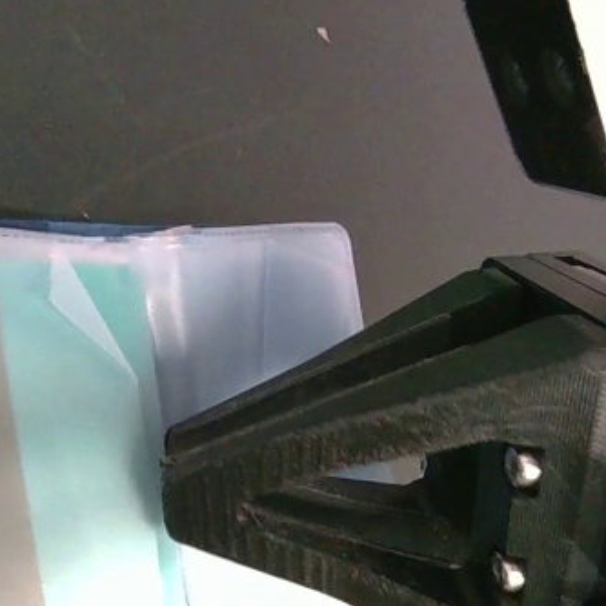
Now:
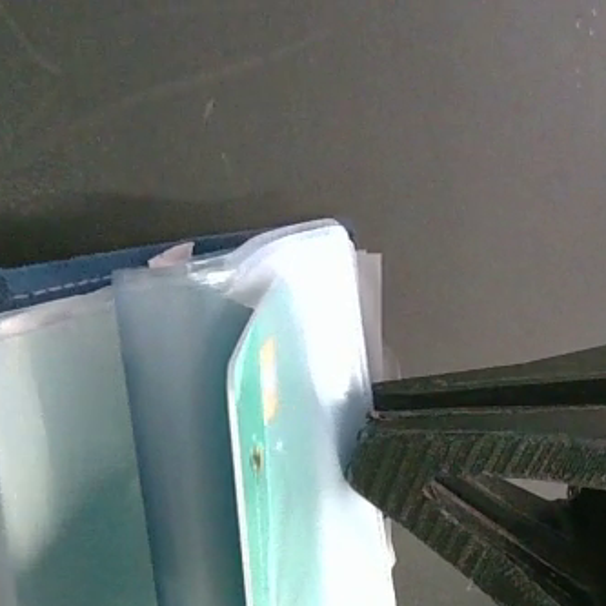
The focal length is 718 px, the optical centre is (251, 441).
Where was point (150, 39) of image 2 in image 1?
[202, 106]
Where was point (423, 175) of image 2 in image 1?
[407, 204]
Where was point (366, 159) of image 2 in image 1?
[359, 190]
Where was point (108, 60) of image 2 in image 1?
[177, 120]
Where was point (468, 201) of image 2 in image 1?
[449, 227]
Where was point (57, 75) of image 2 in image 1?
[147, 128]
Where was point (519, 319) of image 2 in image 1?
hidden
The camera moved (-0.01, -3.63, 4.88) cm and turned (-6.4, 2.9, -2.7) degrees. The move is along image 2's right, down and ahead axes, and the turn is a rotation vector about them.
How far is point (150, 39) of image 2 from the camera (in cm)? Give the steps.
In image 1: (202, 106)
Lens distortion: small
Corrected for the turn = (202, 106) rotated by (6.4, -2.9, 2.7) degrees = (180, -2)
Parallax in y = -2 − 39 = -41 px
Pixels from centre = -2 − 441 = -443 px
Depth = (focal length × move down − pixels from centre × move ahead) ÷ parallax = (718 × (-3.63) − (-443) × 4.88) ÷ (-41) = (-2606.34 − (-2161.84)) ÷ (-41) = -444.5 ÷ (-41) = 10.8 cm
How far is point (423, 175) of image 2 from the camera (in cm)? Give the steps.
In image 1: (407, 204)
Lens distortion: small
Corrected for the turn = (407, 204) rotated by (6.4, -2.9, 2.7) degrees = (389, 121)
Parallax in y = 121 − 175 = -54 px
Pixels from centre = 121 − 441 = -320 px
Depth = (focal length × move down − pixels from centre × move ahead) ÷ parallax = (718 × (-3.63) − (-320) × 4.88) ÷ (-54) = (-2606.34 − (-1561.6)) ÷ (-54) = -1044.74 ÷ (-54) = 19.3 cm
